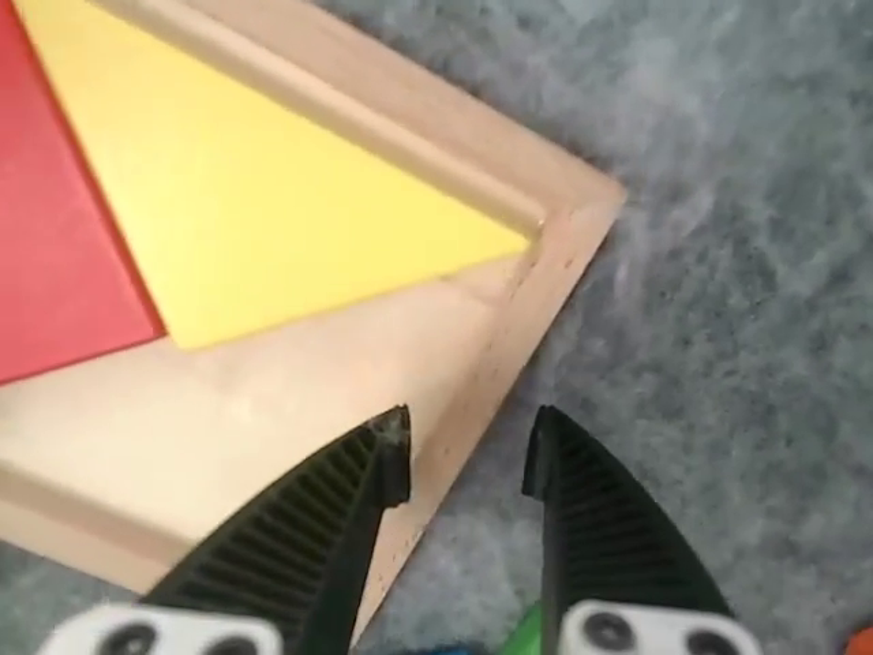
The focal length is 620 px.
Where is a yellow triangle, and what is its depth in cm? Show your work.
Location: (259, 205)
Endpoints: (165, 325), (280, 106)
Span in the image = sqrt((280 - 165)**2 + (325 - 106)**2) = 247 px
True span ~ 4.6 cm
Distance = focal length * true span / span in the image = 620 * 4.6 / 247 = 11.5 cm
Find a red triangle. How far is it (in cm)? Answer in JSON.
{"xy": [56, 259], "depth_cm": 11.2}
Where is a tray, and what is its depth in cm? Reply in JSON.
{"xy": [471, 130], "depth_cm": 10.9}
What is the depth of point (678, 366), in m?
0.131
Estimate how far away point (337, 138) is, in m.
0.109
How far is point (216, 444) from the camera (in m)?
0.131
